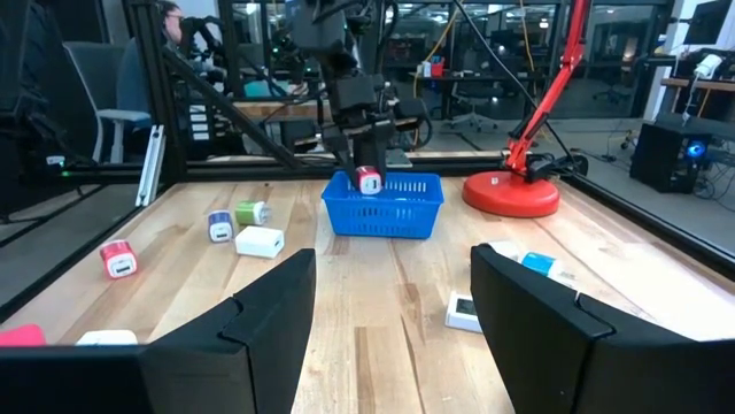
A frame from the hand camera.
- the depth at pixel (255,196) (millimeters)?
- 632 mm
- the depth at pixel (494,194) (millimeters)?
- 567 mm
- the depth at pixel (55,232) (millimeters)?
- 2295 mm
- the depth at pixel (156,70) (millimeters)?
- 623 mm
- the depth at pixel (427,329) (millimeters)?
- 332 mm
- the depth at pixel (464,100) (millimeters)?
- 4557 mm
